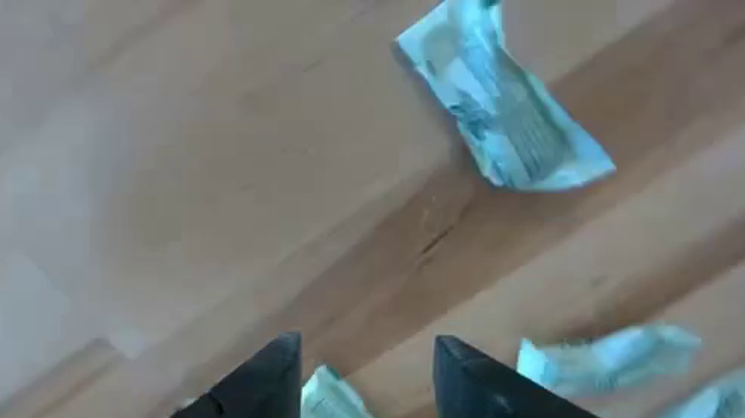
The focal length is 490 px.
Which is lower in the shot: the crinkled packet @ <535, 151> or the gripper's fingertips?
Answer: the gripper's fingertips
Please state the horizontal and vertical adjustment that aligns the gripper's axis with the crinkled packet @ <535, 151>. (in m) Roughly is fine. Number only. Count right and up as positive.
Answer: (0.04, 0.04)
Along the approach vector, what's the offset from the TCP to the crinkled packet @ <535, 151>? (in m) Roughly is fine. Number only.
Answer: 0.04
